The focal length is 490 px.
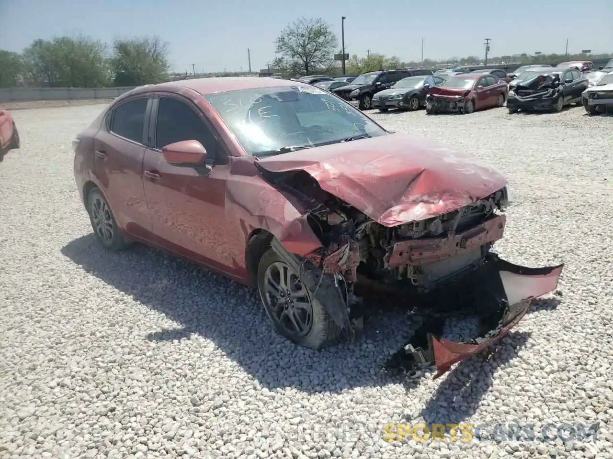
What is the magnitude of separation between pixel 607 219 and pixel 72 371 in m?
5.81

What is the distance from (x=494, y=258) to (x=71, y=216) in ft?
20.6

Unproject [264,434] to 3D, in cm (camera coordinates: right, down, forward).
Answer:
(-23, 114, 273)

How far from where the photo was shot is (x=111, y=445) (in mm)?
2721

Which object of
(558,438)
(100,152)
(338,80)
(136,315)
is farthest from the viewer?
(338,80)

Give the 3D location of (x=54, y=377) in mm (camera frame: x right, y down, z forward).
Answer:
(-1729, 1018, 3393)

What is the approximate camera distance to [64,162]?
1252 cm

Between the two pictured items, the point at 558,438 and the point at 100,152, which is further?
the point at 100,152

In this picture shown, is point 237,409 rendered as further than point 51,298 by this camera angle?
No

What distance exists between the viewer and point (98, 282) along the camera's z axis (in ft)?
16.4

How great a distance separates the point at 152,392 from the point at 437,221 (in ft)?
7.03

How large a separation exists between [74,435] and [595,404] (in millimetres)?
2960

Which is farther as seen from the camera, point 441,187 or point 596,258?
point 596,258

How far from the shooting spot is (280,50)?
6209cm

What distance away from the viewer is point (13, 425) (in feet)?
9.65

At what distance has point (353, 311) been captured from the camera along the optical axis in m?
3.55

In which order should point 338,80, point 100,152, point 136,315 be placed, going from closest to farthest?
1. point 136,315
2. point 100,152
3. point 338,80

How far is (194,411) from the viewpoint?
2.95m

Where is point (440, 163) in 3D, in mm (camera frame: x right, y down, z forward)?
(930, -459, 3420)

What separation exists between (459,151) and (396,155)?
0.64 m

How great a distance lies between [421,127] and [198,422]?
1468 cm

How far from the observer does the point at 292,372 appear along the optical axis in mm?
3271

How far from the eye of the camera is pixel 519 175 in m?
8.46
